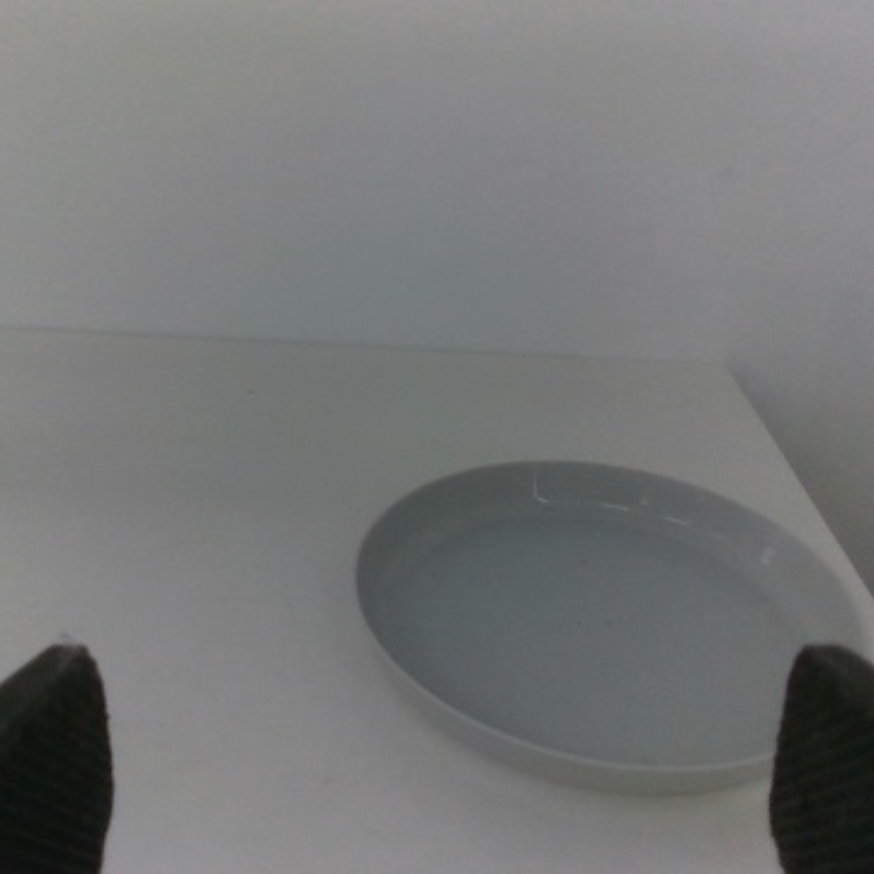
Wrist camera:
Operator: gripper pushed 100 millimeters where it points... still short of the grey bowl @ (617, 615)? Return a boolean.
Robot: true
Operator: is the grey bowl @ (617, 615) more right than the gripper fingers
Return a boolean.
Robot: true
